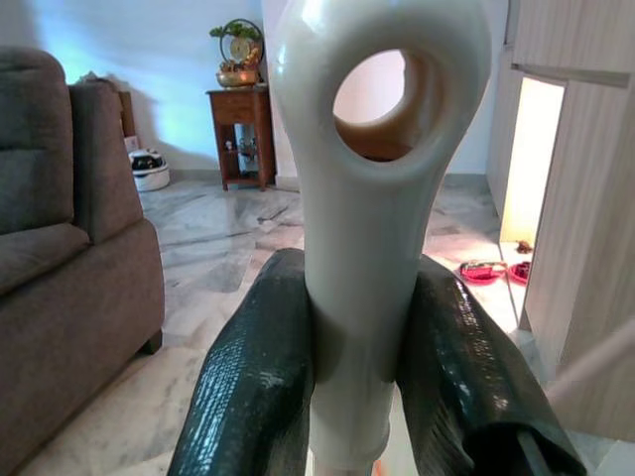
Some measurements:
Prompt: What's the camera depth reading for pixel (x=46, y=221) in centimetres? Leave out the unit.
Response: 92.9

Prompt: which one is more distant pixel (x=249, y=298) or pixel (x=328, y=454)
Response: pixel (x=328, y=454)

Prompt: distance camera the glossy broom handle near (x=372, y=249)
Report lengths in centimetres. Leave out the unit.
Response: 6.4

